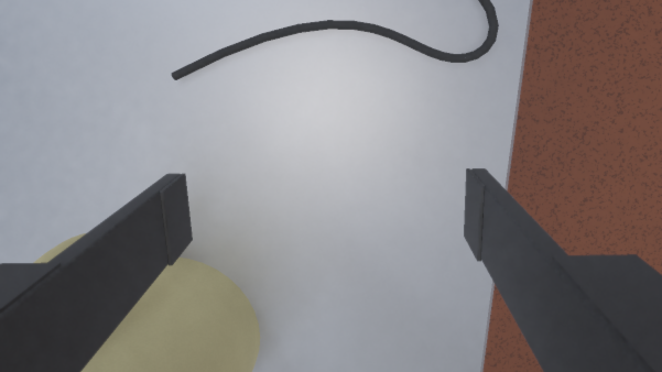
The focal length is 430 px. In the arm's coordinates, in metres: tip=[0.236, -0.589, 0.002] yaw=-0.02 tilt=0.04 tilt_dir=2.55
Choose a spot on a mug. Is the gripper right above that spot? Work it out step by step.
Mug: at (176, 337)
Spot straight below the gripper: (342, 145)
Gap right in the image ≈ -0.067 m
Gap up in the image ≈ -0.068 m
Image right, in the arm's axes = (cos(yaw), sin(yaw)) = (cos(-0.02), sin(-0.02)) = (1.000, -0.020)
Image up, in the arm's axes = (-sin(yaw), cos(yaw)) = (0.020, 1.000)
Move = gap right × image right + gap up × image up = -0.067 × (1.000, -0.020) + (-0.068) × (0.020, 1.000) = (-0.068, -0.067) m
Goal = tip + move = (0.236, -0.589) + (-0.068, -0.067) = (0.168, -0.656) m
Distance to move = √((-0.068)² + (-0.067)²) = 0.095 m
Lined up (within 0.02 m)? 0.095 ≥ 0.02, so no
